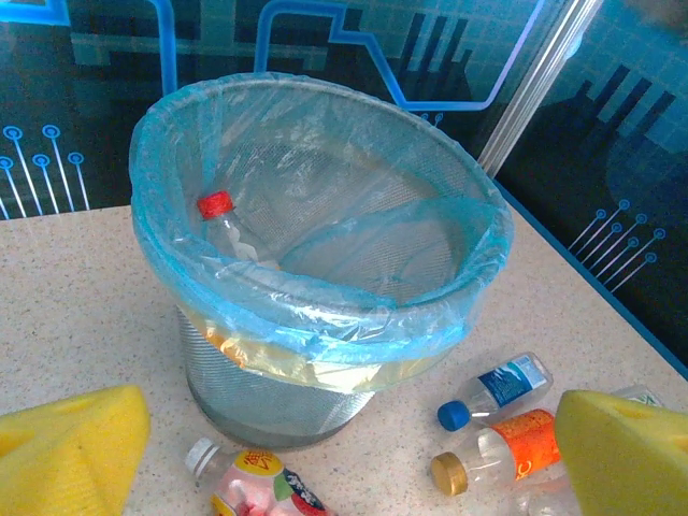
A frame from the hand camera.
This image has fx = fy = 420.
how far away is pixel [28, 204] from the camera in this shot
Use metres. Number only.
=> 0.541
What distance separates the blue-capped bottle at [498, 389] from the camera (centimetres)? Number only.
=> 48.1
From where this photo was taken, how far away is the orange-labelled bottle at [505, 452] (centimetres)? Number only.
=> 43.4
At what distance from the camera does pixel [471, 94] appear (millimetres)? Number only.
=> 773
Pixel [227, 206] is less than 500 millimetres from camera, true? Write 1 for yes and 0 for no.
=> 1
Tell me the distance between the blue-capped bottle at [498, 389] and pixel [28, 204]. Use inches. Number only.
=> 25.0
